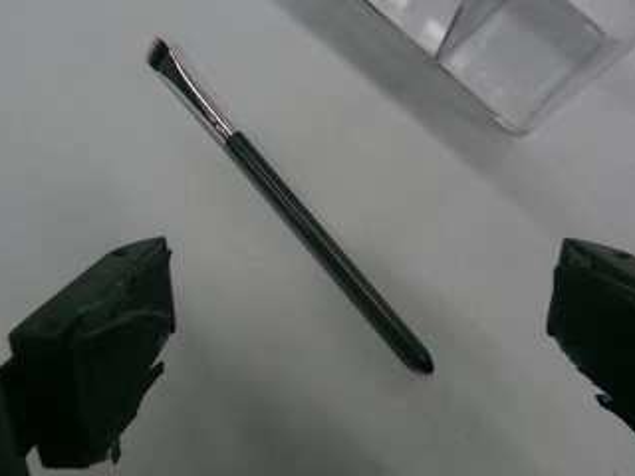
Tell me the distance between the camera and pixel 532,179. Measure in centimeters. Answer in JSON. -> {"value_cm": 15.5}
Please tell me the depth of pixel 24,252 as seen from the camera. Measure in centimeters. Answer in JSON. -> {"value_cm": 14.7}
In this picture, how far from the camera is the brush seen at 296,213, in centimeters? Answer in JSON. -> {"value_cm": 14.8}
What's the depth to pixel 578,70, in centimeters? Answer in JSON. -> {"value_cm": 16.2}
Please report the distance between the lens and pixel 80,163. Measure in centimeters. Answer in JSON. -> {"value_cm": 15.3}
Tell me how far into the scene pixel 104,199 sits, measured from the camera. Measure in centimeters. Answer in JSON. -> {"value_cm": 15.1}
How far away does pixel 288,417 sit from the point where this was shot, in centimeters? Answer in JSON. -> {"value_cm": 13.9}
Say the depth of pixel 197,455. Measure in centimeters. Answer in JSON. -> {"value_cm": 13.7}
